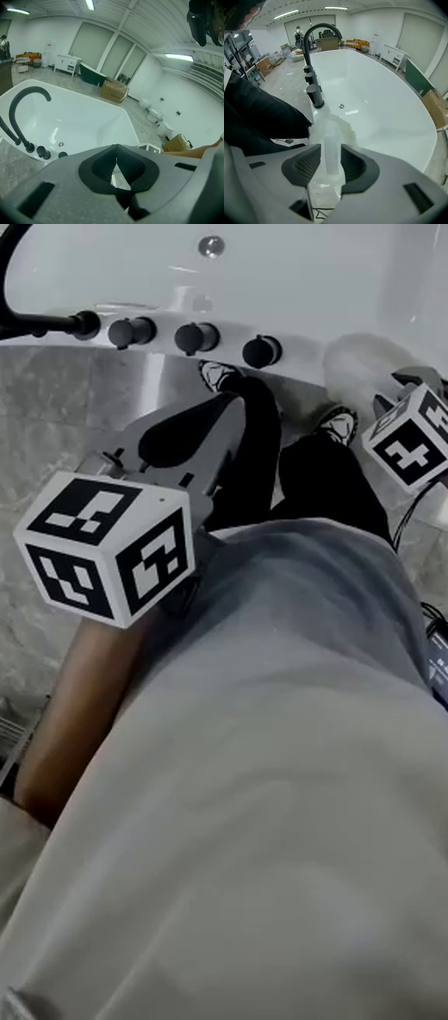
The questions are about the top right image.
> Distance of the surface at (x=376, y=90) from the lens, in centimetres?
66.2 centimetres.
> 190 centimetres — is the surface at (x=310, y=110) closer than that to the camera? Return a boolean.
True
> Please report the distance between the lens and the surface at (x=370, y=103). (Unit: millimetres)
790 millimetres.
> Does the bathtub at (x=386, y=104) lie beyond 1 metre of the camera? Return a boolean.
False
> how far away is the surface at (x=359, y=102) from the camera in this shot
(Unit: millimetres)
859 millimetres.
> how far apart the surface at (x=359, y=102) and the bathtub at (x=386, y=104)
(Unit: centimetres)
34.3 centimetres.
